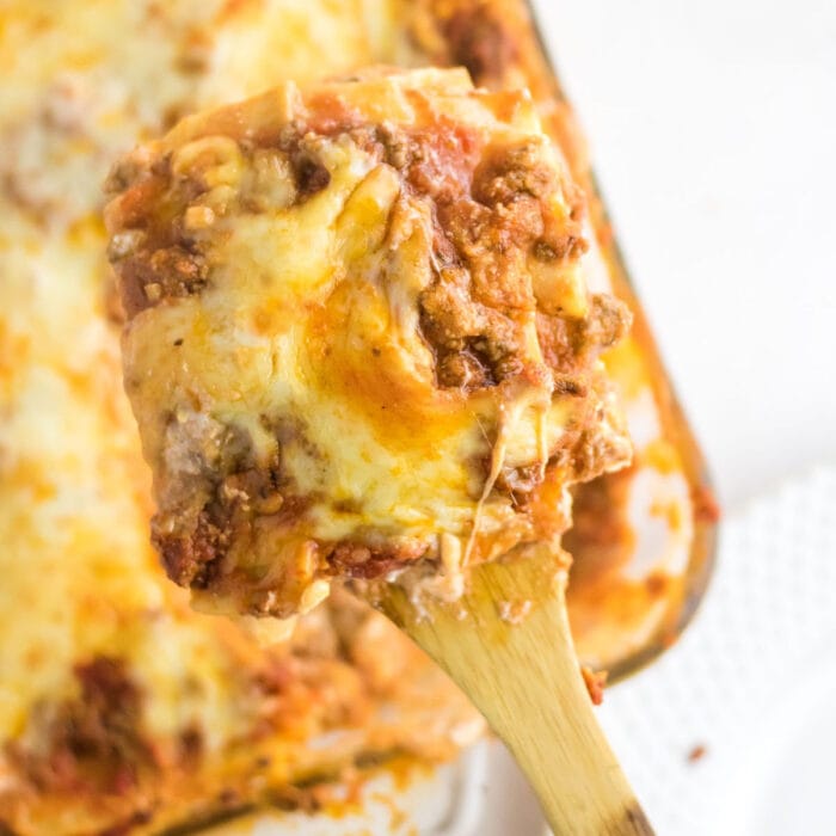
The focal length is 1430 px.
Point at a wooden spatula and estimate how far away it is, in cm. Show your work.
Location: (528, 688)
Edges: (471, 573), (616, 834)
Apparent span = sqrt((616 - 471)^2 + (834 - 573)^2) = 299 px
Physical span: about 5.8 cm
Depth = focal length * physical span / apparent span = 1430 * 5.8 / 299 = 27.7 cm
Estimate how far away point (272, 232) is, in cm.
24.5
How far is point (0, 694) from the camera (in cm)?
33.0
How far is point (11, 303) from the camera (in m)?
0.34
